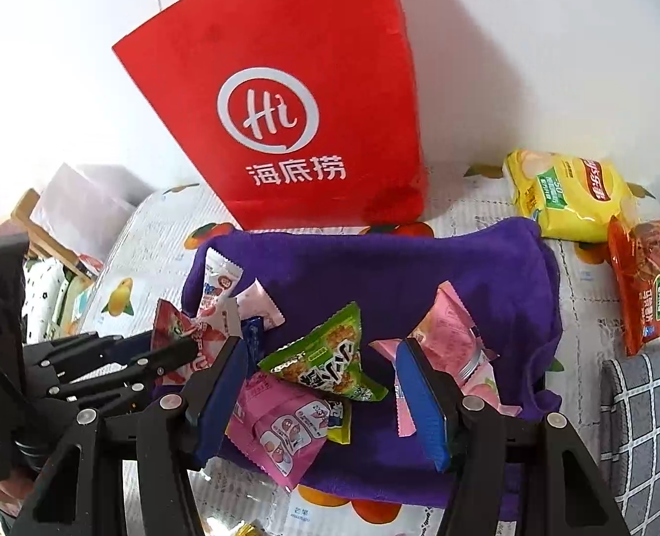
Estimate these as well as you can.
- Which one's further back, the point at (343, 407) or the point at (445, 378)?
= point at (343, 407)
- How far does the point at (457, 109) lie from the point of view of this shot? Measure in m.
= 0.287
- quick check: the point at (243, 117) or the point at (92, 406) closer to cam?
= point at (92, 406)
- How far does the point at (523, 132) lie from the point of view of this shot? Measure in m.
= 0.282
